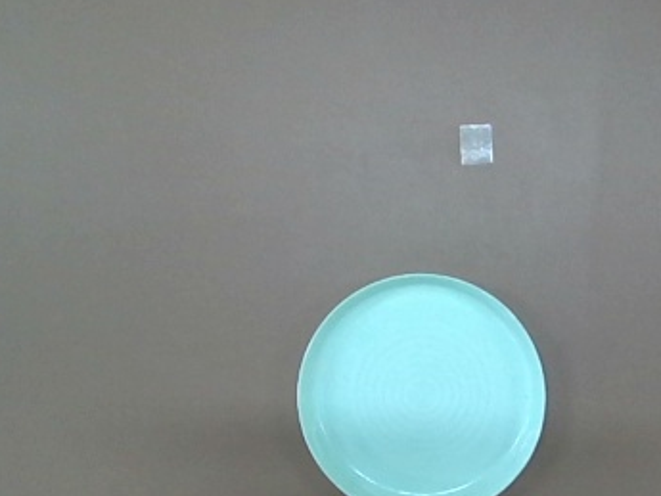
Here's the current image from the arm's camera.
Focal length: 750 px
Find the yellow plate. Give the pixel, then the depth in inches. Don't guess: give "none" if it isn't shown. none
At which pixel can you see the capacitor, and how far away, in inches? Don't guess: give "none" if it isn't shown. none
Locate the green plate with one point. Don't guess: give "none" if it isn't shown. (420,397)
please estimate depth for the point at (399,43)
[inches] 22.3
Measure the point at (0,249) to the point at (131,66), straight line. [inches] 6.9
